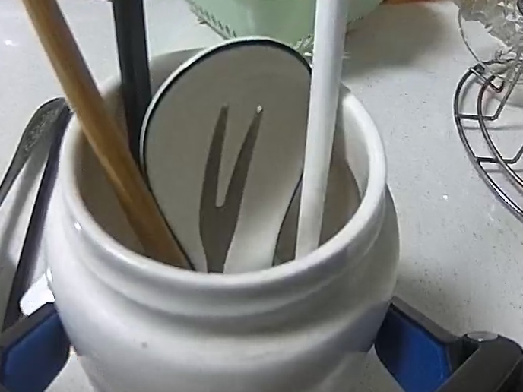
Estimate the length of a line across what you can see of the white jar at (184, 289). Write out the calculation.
Actual size ≈ 6.7 cm
Edge pixels: (56, 303), (396, 267)
Size in the image = √((396 - 56)² + (303 - 267)²) = 342 px
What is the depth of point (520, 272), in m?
0.235
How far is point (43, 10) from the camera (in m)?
0.090
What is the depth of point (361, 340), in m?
0.105
